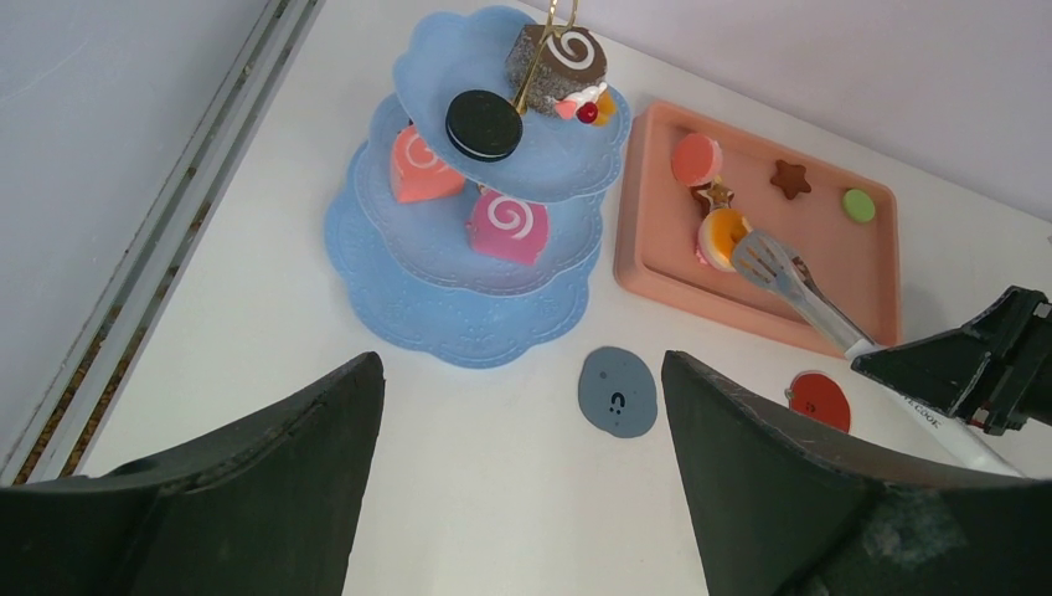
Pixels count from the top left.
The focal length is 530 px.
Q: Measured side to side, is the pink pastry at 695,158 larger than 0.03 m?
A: yes
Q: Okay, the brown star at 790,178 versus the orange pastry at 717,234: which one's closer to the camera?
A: the orange pastry
